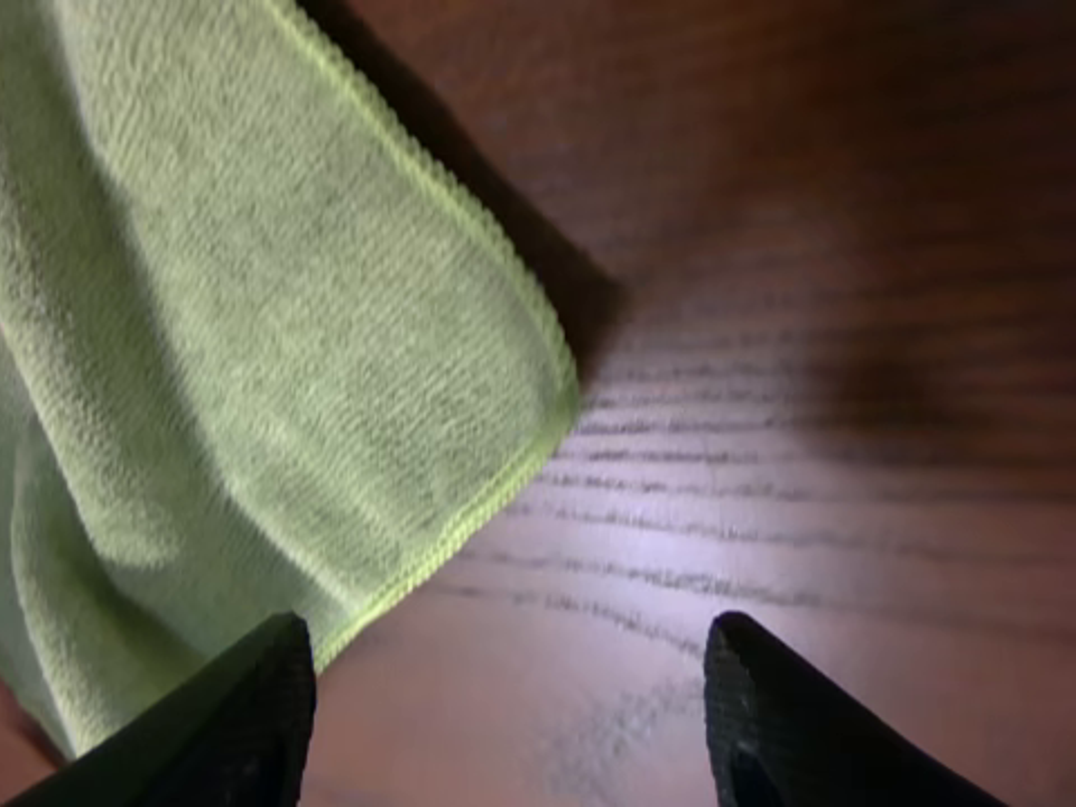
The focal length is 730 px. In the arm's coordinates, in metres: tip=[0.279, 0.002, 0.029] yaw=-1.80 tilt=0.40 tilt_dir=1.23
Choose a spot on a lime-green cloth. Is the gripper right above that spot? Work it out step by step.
Lime-green cloth: pixel (184, 379)
Going straight down, the gripper lands at: (594, 510)
Gap right in the image ≈ -0.093 m
Gap up in the image ≈ 0.011 m
Image right, in the arm's axes = (cos(yaw), sin(yaw)) = (cos(-1.80), sin(-1.80)) = (-0.227, -0.974)
Image up, in the arm's axes = (-sin(yaw), cos(yaw)) = (0.974, -0.227)
Move = gap right · image right + gap up · image up = -0.093 · (-0.227, -0.974) + 0.011 · (0.974, -0.227) = (0.032, 0.088) m
Target = tip + move = (0.279, 0.002) + (0.032, 0.088) = (0.311, 0.090) m
Length of the move = √(0.032² + 0.088²) = 0.094 m
Lined up (within 0.02 m)? 0.094 ≥ 0.02, so no
